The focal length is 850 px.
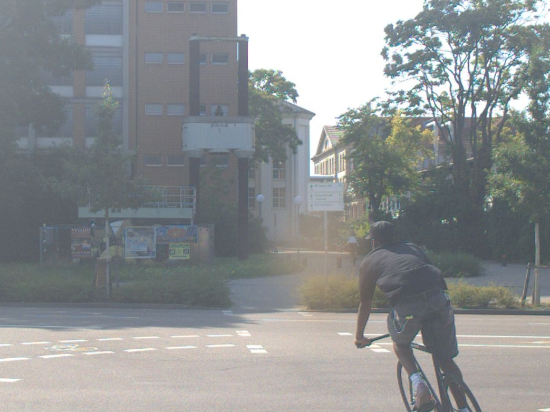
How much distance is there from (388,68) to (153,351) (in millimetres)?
42174

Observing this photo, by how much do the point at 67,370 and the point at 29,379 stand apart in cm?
106

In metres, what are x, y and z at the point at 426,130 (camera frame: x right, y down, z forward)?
(11.05, -5.27, 63.19)

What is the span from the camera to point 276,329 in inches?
682

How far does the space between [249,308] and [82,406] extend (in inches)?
604

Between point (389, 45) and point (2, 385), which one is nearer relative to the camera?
point (2, 385)

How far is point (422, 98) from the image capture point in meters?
53.7

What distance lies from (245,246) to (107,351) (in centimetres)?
2883

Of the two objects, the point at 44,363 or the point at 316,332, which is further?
the point at 316,332

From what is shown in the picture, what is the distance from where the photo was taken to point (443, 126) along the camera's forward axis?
57.0 m

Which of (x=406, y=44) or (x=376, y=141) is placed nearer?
(x=406, y=44)

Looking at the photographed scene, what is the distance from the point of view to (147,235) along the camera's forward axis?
1341 inches

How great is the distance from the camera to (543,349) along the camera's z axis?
1374 centimetres

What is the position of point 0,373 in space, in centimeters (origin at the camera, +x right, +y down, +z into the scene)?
(-348, 203, 1056)

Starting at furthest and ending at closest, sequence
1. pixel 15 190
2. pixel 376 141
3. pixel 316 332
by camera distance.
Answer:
pixel 376 141 → pixel 15 190 → pixel 316 332

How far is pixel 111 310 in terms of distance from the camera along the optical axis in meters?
22.6

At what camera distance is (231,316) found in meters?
20.8

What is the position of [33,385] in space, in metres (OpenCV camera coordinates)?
(-2.73, 1.94, 9.46)

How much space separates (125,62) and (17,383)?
54.5 m

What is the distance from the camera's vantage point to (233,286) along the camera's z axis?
29.0m

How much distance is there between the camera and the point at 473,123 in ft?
178

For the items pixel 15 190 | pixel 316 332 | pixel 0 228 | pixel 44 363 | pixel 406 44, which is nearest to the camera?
pixel 44 363

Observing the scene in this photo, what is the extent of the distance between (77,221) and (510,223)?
2281 centimetres
